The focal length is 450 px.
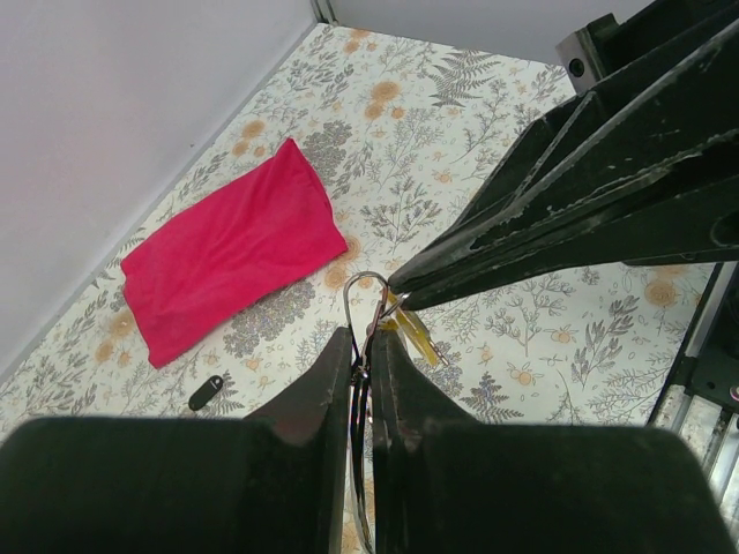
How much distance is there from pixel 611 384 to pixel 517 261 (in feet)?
1.225

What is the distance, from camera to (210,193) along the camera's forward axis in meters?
0.680

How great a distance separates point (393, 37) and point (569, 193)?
74.6 centimetres

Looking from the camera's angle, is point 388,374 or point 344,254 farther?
point 344,254

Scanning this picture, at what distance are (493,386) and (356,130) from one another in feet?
1.364

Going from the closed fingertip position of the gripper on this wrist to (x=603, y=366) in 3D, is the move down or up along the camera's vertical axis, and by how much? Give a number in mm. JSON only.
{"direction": "down", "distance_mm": 61}

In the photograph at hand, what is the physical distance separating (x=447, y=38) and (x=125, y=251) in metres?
0.613

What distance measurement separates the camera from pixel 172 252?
0.605 metres

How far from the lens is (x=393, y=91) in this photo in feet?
2.224

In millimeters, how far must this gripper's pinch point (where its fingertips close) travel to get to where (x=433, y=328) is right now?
348

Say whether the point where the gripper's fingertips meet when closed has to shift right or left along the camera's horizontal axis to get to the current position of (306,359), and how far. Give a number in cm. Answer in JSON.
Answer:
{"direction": "left", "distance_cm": 7.1}

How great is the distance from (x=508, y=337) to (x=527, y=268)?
37.1cm

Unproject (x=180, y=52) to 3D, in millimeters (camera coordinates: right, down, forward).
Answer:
(-288, -347, 667)

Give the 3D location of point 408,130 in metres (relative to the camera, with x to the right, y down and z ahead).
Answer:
(0.050, -0.215, 0.632)

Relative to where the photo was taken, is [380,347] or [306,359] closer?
[380,347]

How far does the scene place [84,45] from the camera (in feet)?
1.852

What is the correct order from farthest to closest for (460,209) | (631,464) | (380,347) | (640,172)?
(460,209), (380,347), (640,172), (631,464)

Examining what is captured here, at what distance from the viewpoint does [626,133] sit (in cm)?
9.2

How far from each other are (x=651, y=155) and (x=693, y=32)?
0.037 m

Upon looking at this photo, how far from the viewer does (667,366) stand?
412 mm

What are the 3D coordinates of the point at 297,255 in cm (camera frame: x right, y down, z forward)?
(-9.4, -3.5, 56.5)

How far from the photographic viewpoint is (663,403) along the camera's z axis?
0.401 meters

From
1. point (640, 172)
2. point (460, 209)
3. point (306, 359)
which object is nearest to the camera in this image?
point (640, 172)

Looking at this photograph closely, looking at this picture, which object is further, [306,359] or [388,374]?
[306,359]

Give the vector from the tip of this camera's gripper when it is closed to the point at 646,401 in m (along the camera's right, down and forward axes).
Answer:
(0.253, 0.089, 0.255)

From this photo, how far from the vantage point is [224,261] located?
585mm

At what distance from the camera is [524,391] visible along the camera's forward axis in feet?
1.428
